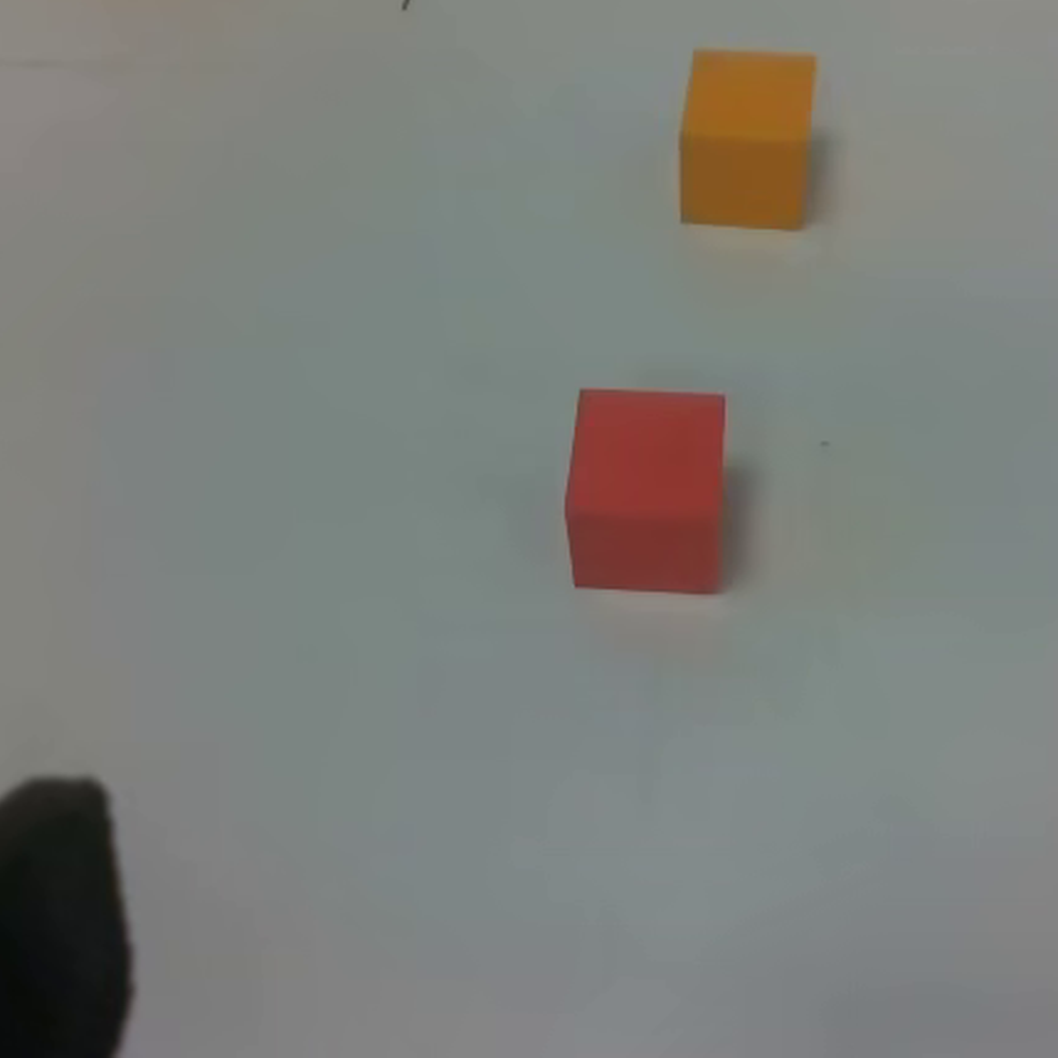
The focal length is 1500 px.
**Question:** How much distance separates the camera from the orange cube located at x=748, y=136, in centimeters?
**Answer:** About 46.7cm from the camera.

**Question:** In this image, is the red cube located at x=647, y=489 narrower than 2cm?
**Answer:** Nope.

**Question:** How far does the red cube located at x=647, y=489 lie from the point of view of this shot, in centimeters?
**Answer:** 38.7cm or so.

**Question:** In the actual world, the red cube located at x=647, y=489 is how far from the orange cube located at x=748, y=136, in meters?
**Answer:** 0.139m

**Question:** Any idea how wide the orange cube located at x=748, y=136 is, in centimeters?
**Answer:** 4.0cm wide.

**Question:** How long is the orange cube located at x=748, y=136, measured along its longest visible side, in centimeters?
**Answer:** Around 5.6cm long.

